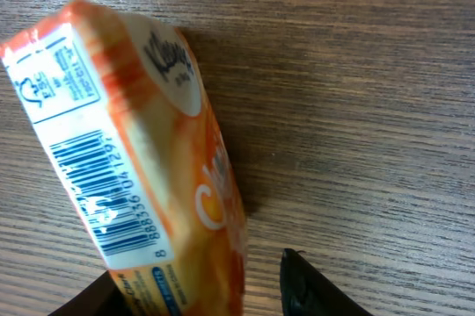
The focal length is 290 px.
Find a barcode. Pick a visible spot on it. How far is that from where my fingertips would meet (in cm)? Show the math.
Where the fingertips would meet: at (213, 261), depth ≈ 9.5 cm
Barcode: at (125, 227), depth ≈ 5.7 cm
Ahead = object depth - fingertip depth = 5.7 - 9.5 = -3.8 cm
Right of the fingertips ≈ -1.7 cm
Down from the fingertips ≈ -2.1 cm
Total distance = √(ahead² + right² + down²) = √((-3.8)² + (-1.7)² + (-2.1)²) = 4.7 cm
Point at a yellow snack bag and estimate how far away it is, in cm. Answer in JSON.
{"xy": [99, 65], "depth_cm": 4.8}
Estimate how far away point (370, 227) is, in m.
0.101
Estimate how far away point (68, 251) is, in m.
0.142
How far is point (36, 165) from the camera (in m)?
0.126
